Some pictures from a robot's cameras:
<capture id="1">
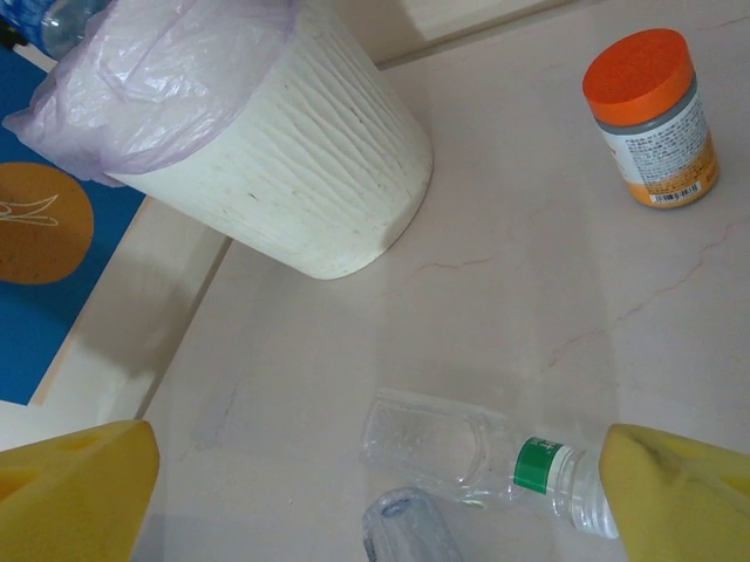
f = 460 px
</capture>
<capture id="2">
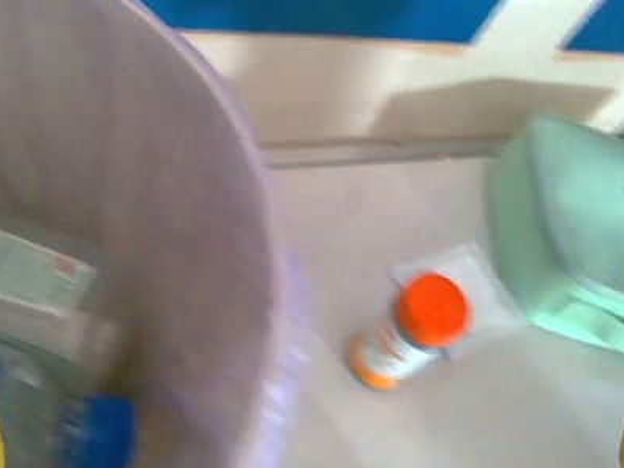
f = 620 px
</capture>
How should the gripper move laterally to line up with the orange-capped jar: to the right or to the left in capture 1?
right
